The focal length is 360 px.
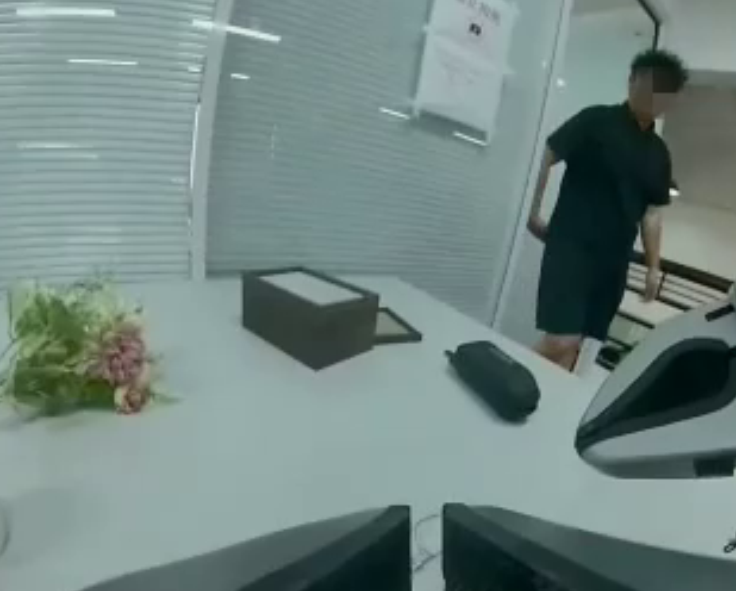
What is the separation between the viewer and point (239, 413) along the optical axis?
38.5 centimetres

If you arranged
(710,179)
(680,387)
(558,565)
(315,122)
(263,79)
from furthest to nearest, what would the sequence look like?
1. (710,179)
2. (315,122)
3. (263,79)
4. (680,387)
5. (558,565)

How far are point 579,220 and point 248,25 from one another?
1088 mm

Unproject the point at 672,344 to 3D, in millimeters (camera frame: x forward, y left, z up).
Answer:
(151, -163, -23)

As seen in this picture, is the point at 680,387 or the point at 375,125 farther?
the point at 375,125

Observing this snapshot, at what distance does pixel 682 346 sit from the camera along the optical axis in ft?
0.48

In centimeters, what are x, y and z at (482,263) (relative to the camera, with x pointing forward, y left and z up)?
(129.5, -42.3, 12.6)

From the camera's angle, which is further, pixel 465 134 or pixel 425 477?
pixel 465 134

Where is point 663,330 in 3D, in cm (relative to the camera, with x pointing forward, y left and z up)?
(16.2, -16.6, -1.6)

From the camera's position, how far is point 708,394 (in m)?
0.14

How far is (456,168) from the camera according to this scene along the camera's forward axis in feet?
3.63

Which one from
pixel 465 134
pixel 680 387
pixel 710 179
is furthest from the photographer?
pixel 710 179

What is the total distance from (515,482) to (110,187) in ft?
2.98

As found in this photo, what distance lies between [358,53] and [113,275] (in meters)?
0.79

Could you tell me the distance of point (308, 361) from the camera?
1.655 feet

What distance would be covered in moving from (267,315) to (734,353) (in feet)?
1.80

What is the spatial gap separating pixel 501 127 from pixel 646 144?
494 mm

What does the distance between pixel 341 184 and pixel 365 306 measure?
52.2cm

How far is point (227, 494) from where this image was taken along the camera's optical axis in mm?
273

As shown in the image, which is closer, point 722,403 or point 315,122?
point 722,403

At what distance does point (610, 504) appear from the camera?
28.1 centimetres

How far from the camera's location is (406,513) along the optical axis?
93mm

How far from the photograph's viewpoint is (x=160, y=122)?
71.1 cm
